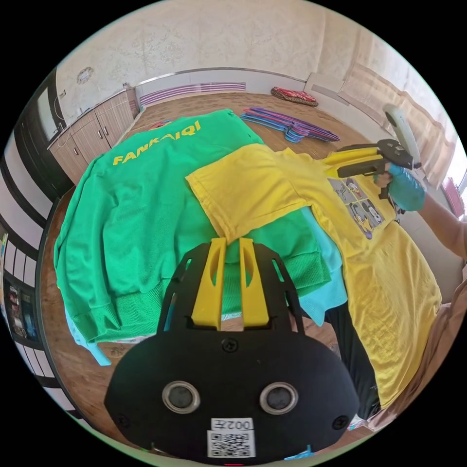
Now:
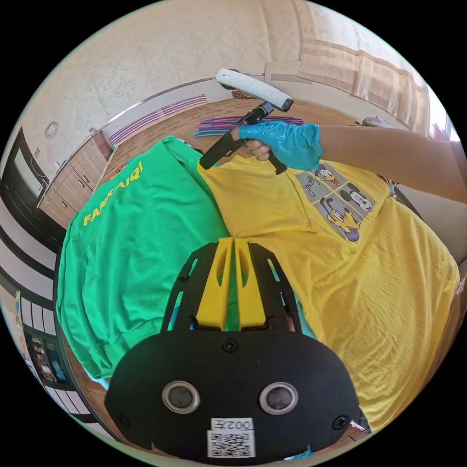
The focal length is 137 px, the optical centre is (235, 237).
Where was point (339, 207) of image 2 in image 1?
[361, 213]
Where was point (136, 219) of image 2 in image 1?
[192, 169]
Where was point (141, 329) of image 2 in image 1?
hidden
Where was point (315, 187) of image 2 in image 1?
[346, 193]
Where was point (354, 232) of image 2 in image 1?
[369, 233]
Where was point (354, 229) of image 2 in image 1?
[369, 231]
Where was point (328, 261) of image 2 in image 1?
[354, 247]
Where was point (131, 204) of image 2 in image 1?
[186, 154]
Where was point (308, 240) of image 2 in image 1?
[343, 227]
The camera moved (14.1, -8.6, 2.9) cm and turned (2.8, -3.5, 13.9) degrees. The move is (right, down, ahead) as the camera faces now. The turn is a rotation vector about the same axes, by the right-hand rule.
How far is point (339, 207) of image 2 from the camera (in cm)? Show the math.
In image 1: (361, 213)
Lens distortion: too large to triangulate
Estimated depth ≈ 28.4 cm
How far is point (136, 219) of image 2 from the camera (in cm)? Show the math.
In image 1: (192, 169)
Lens distortion: too large to triangulate
Estimated depth ≈ 32.5 cm
